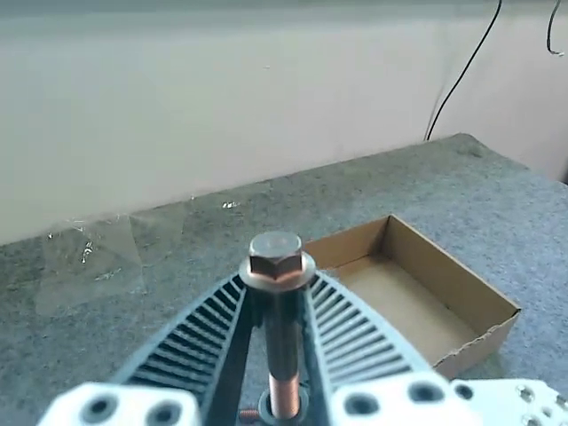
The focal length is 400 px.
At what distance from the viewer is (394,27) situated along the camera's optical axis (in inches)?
22.08

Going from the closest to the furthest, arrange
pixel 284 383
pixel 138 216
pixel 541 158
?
1. pixel 284 383
2. pixel 138 216
3. pixel 541 158

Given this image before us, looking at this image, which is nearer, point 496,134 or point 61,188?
point 61,188

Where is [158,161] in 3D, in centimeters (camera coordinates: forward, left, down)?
(48.6, 15.3, -6.2)

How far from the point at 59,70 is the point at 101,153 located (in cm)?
9.3

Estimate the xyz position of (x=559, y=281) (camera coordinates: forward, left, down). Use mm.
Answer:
(430, -295, 74)

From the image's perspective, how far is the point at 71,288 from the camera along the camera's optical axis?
388 mm

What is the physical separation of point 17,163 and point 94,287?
0.503ft

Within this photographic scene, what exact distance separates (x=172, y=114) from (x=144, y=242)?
15.2 centimetres

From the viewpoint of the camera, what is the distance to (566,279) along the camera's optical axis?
17.10 inches

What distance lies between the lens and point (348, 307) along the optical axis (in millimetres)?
103

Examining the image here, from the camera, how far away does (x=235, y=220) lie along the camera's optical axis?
0.496 m

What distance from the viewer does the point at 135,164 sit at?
47.3 cm

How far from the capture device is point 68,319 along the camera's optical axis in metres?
0.358

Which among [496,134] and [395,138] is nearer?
[395,138]

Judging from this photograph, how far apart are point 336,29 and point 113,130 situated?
0.303 metres

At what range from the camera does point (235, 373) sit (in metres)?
0.097
